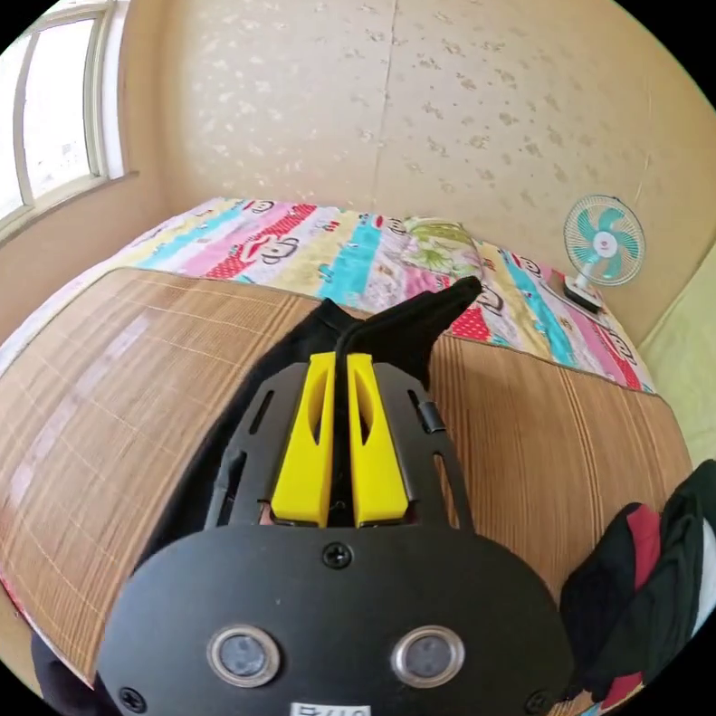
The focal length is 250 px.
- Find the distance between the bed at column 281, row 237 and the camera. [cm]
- 77.4 cm
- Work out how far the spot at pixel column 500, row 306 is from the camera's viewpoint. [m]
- 0.664 m
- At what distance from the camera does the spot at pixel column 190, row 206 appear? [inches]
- 43.9 in
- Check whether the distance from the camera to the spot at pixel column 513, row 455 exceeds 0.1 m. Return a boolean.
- true
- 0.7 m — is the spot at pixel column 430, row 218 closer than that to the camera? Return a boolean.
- false
